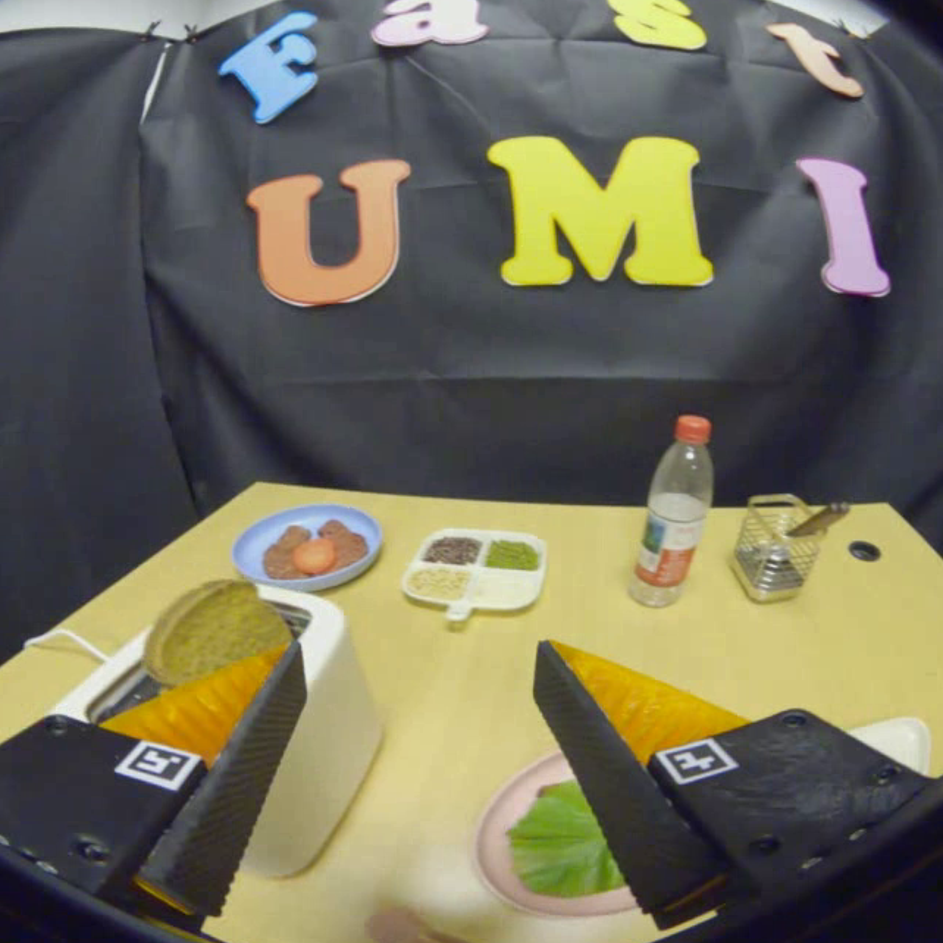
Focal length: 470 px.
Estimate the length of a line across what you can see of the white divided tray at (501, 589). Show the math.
Actual size ~ 16.4 cm
Edge pixels: (403, 576), (544, 576)
Size in pixels = 544 - 403 = 141 px
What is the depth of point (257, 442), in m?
0.899
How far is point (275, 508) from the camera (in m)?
0.726
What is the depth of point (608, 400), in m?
0.740
